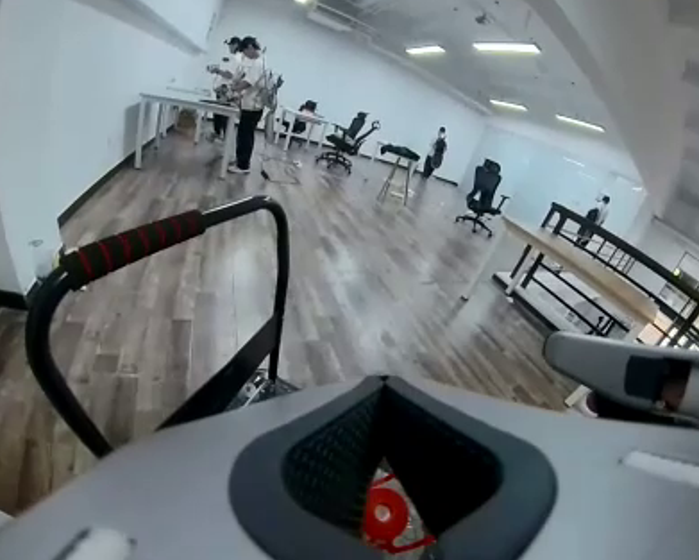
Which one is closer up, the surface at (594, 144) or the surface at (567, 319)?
surface at (567, 319)
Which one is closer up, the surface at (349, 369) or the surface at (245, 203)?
surface at (245, 203)
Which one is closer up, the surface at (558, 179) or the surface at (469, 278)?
surface at (469, 278)
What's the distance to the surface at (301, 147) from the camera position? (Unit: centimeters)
513
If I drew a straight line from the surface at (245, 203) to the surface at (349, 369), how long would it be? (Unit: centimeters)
98
